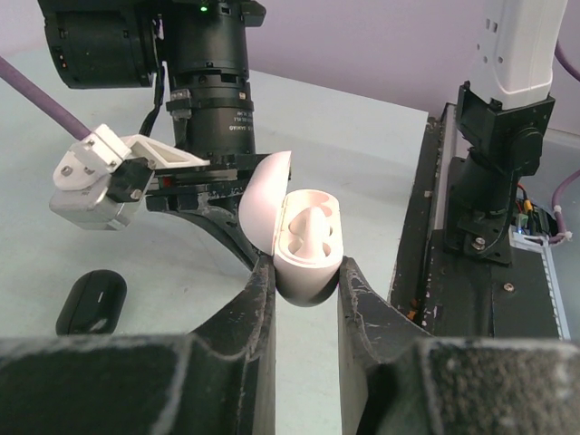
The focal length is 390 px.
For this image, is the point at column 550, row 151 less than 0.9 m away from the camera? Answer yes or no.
Yes
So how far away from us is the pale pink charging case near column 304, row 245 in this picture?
0.130 m, roughly.
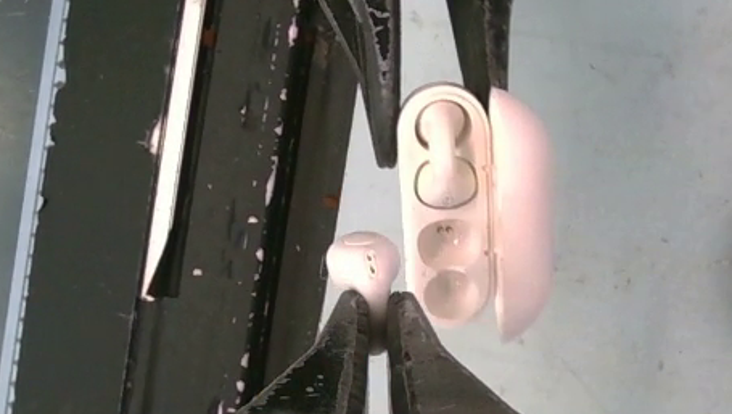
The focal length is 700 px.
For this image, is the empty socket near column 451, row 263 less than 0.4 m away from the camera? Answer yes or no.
Yes
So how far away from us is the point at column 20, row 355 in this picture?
0.357 m, roughly.
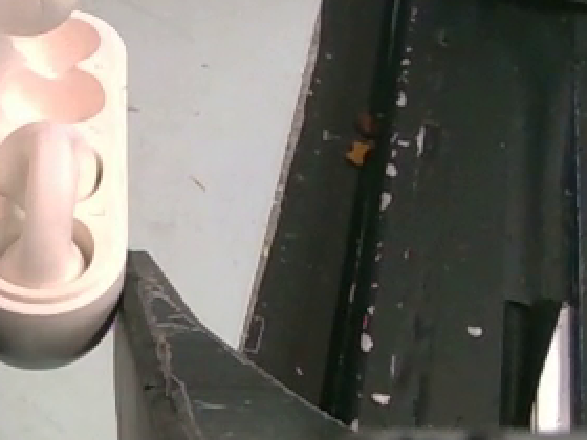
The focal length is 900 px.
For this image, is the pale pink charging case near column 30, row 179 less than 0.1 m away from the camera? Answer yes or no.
No
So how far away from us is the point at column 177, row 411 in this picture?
0.083 m, roughly.
